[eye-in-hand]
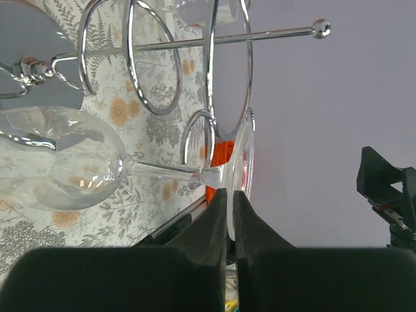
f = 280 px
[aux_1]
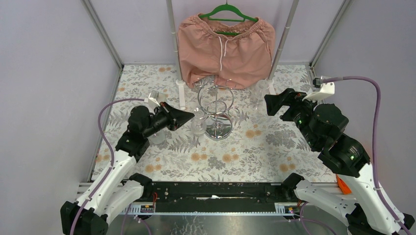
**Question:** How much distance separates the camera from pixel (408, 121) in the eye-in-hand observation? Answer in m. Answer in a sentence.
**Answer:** The estimated depth of pixel (408, 121) in the eye-in-hand observation from the camera is 0.692 metres.

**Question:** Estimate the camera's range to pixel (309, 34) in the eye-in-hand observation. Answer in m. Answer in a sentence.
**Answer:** The scene depth at pixel (309, 34) in the eye-in-hand observation is 0.197 metres.

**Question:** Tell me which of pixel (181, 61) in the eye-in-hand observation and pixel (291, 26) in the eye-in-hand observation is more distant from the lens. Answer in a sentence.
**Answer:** Of pixel (181, 61) in the eye-in-hand observation and pixel (291, 26) in the eye-in-hand observation, the more distant from the viewpoint is pixel (291, 26) in the eye-in-hand observation.

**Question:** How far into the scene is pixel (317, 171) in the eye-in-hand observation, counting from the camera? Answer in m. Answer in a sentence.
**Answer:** Pixel (317, 171) in the eye-in-hand observation lies at roughly 0.800 metres from the camera.

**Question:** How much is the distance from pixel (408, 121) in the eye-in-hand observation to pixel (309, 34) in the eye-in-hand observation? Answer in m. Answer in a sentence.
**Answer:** The segment joining pixel (408, 121) in the eye-in-hand observation and pixel (309, 34) in the eye-in-hand observation has a length of 0.677 metres.

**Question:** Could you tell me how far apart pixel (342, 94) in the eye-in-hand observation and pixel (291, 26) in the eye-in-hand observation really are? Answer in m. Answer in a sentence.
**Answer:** From pixel (342, 94) in the eye-in-hand observation to pixel (291, 26) in the eye-in-hand observation it is 0.239 metres.

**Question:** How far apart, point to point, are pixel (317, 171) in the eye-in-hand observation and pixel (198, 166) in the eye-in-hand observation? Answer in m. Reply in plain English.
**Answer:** Straight-line distance, pixel (317, 171) in the eye-in-hand observation to pixel (198, 166) in the eye-in-hand observation: 0.350 metres.

